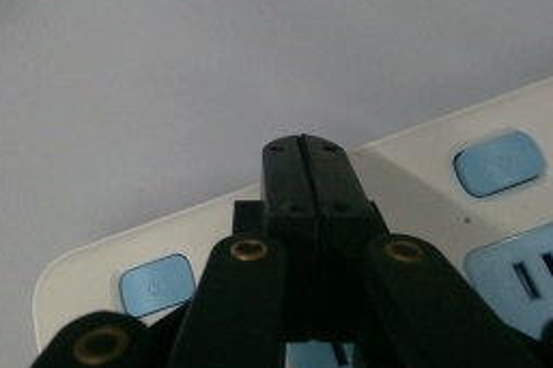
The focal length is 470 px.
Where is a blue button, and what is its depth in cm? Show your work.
Pixel: (156, 285)
Endpoints: (123, 297), (192, 273)
Size in pixels = √((192 − 123)² + (297 − 273)²) = 73 px
Real size ≈ 1.8 cm
Distance from the camera = focal length × real size / size in pixels = 470 × 1.8 / 73 = 11.6 cm
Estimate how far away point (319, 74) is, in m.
0.149
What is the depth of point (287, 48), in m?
0.155
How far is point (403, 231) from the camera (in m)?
0.105
